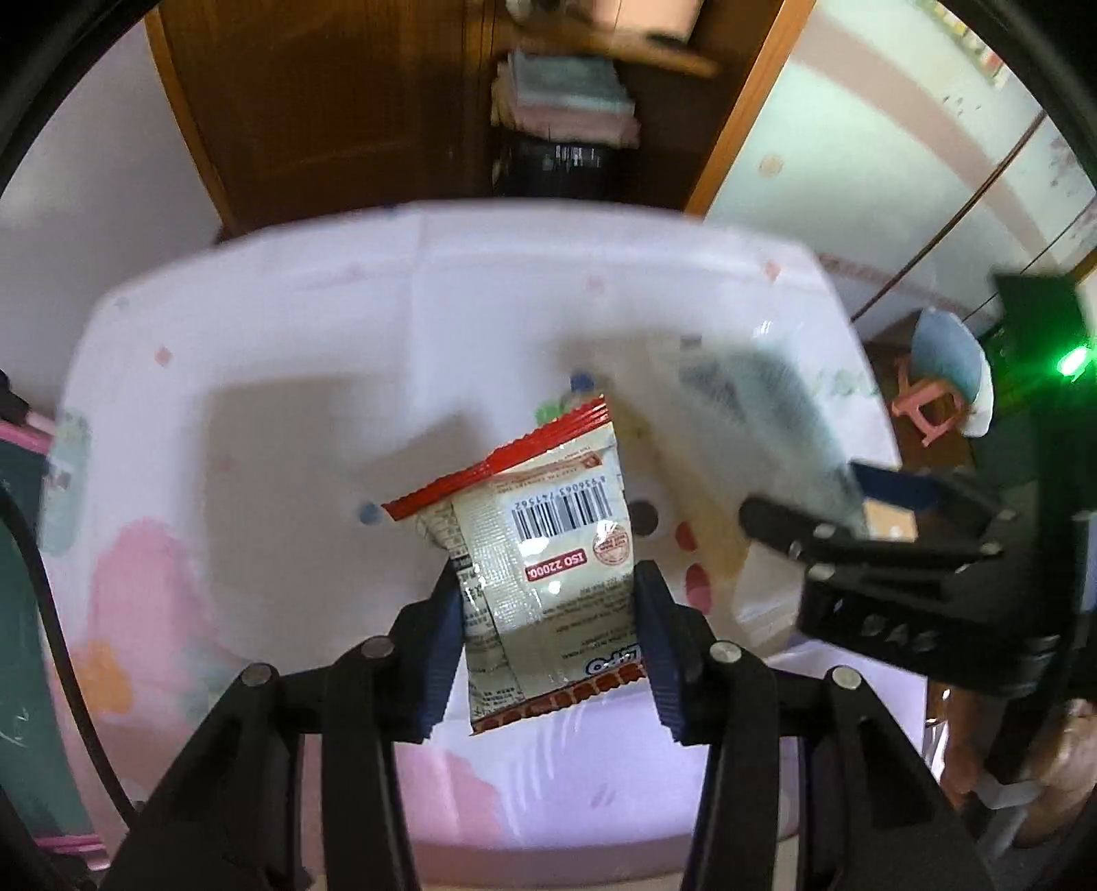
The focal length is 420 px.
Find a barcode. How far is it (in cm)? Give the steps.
Pixel: (569, 508)
Endpoints: (515, 526), (606, 497)
Size in the image = √((606 - 515)² + (526 - 497)²) = 96 px
Actual size ≈ 2.6 cm
Depth = focal length × actual size / size in the image = 420 × 2.6 / 96 = 11.4 cm
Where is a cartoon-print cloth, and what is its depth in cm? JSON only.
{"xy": [280, 382], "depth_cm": 19.6}
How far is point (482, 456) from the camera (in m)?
0.200
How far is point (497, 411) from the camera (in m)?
0.208
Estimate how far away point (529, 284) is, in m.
0.236
